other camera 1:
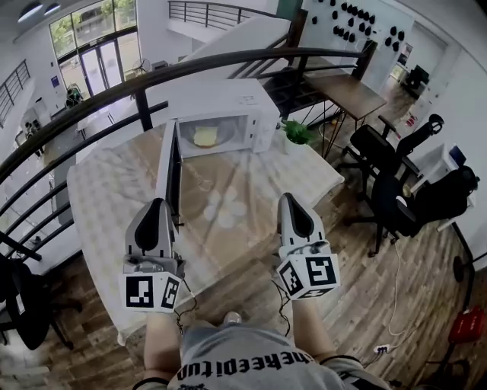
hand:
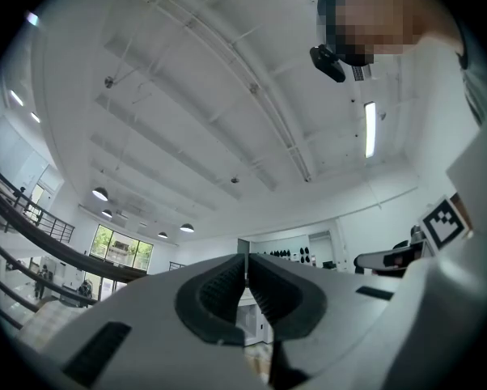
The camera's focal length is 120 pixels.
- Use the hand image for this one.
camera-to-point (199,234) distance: 5.64 meters
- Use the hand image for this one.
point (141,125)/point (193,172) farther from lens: point (193,172)
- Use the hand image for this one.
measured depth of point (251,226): 4.10 meters
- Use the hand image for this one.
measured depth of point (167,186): 3.97 meters
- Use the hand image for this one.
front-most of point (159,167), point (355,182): point (355,182)
